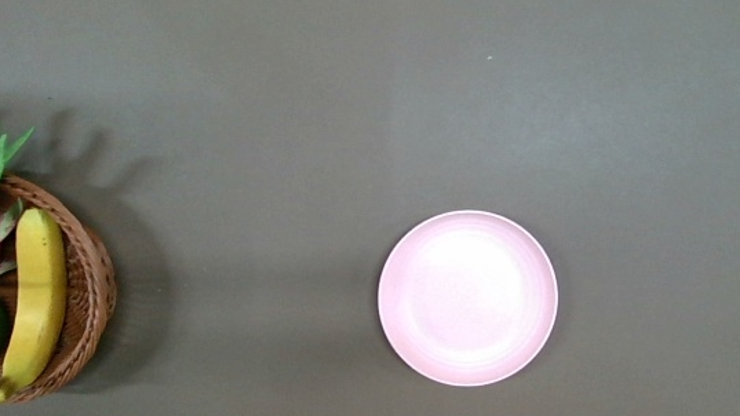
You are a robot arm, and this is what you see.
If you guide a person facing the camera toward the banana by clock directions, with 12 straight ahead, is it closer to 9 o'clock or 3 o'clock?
3 o'clock

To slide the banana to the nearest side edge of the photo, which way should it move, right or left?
left

